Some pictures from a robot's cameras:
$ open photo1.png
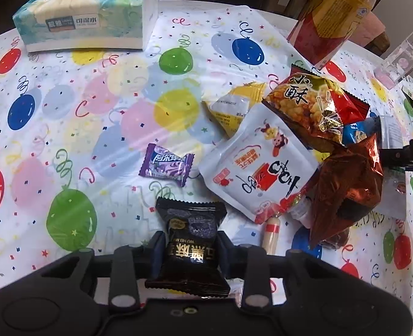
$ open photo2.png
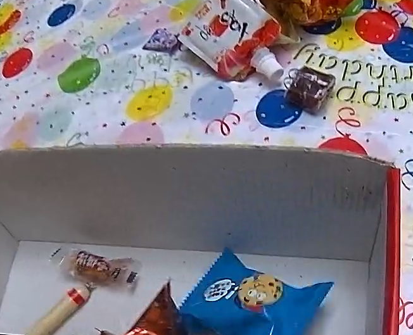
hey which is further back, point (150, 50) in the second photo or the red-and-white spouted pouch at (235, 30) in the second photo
point (150, 50) in the second photo

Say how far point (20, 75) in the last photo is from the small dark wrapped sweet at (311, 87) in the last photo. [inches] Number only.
12.6

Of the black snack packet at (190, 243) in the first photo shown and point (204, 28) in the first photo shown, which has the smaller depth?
black snack packet at (190, 243) in the first photo shown

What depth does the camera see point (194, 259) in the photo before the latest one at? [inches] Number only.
5.1

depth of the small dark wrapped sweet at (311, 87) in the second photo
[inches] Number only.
14.8

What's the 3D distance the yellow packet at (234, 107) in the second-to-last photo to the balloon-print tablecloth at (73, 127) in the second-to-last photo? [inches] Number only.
5.8

